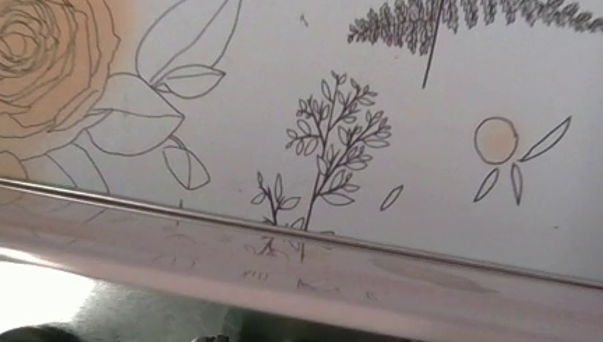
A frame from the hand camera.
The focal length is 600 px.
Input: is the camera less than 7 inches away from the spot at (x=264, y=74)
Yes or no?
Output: yes
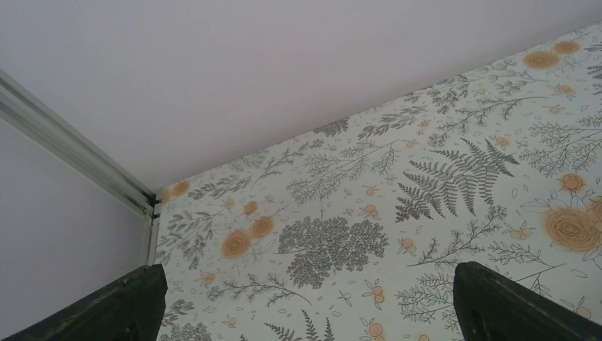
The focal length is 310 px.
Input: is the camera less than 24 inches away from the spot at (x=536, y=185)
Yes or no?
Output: yes
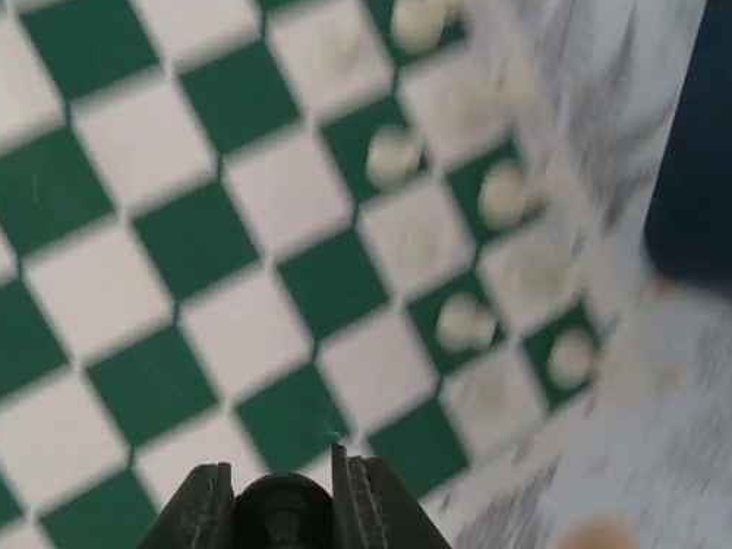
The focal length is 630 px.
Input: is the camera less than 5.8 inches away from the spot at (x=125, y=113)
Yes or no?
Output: no
